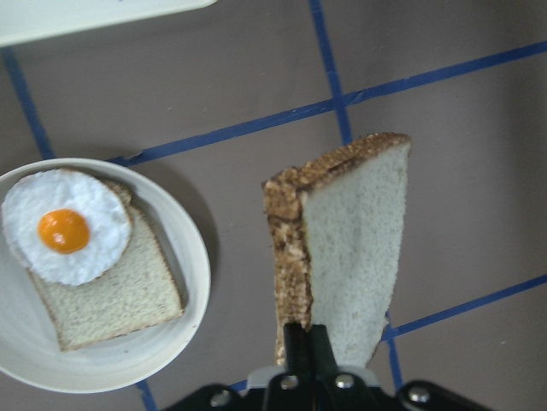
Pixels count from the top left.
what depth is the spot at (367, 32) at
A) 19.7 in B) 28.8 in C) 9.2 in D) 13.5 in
D) 13.5 in
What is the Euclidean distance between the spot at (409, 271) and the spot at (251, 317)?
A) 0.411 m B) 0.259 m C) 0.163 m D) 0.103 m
C) 0.163 m
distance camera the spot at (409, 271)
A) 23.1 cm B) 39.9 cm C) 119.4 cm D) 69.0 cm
B) 39.9 cm
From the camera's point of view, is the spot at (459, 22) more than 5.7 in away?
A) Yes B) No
A) Yes
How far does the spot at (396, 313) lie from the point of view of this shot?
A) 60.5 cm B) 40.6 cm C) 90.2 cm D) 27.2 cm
B) 40.6 cm
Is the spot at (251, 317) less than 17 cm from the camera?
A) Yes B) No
B) No
